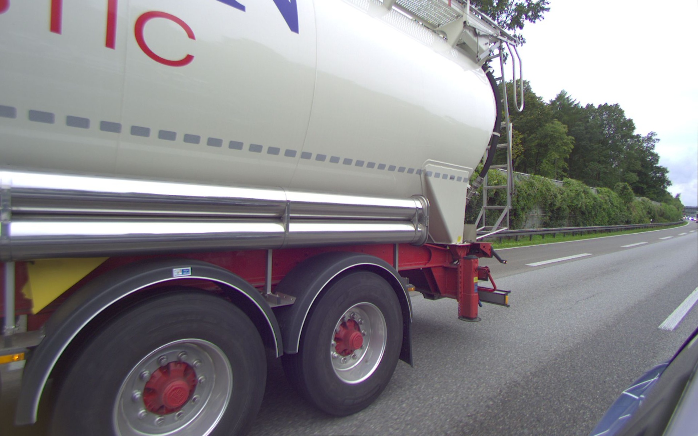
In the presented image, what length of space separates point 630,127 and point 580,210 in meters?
54.3

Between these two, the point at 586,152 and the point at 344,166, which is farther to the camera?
the point at 586,152

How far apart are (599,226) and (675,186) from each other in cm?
7263

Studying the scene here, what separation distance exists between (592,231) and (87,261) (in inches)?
1401

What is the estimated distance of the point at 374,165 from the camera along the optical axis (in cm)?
298

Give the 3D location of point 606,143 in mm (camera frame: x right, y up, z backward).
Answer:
(51397, 13341, -70797)

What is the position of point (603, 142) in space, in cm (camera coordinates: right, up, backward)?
(4786, 1256, -6656)

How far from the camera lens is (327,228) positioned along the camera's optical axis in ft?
8.39

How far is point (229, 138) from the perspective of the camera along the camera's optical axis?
7.07 ft

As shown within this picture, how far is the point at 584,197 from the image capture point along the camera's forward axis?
1192 inches

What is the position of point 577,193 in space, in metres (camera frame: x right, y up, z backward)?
(19.26, 1.61, -29.78)

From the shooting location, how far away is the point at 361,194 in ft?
10.1

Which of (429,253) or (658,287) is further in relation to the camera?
(658,287)

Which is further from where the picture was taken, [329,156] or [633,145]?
[633,145]

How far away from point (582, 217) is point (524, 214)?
1339cm

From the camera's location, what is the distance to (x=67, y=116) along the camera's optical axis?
64.8 inches

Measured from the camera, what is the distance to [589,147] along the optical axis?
233ft

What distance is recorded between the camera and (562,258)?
42.0 feet

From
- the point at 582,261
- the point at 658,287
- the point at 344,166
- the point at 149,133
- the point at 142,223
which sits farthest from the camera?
the point at 582,261

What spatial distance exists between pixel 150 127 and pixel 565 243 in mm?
22136

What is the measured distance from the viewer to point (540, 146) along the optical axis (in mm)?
51283

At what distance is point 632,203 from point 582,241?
29.6m

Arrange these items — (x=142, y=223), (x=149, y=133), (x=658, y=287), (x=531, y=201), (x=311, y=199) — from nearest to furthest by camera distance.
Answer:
1. (x=149, y=133)
2. (x=311, y=199)
3. (x=142, y=223)
4. (x=658, y=287)
5. (x=531, y=201)
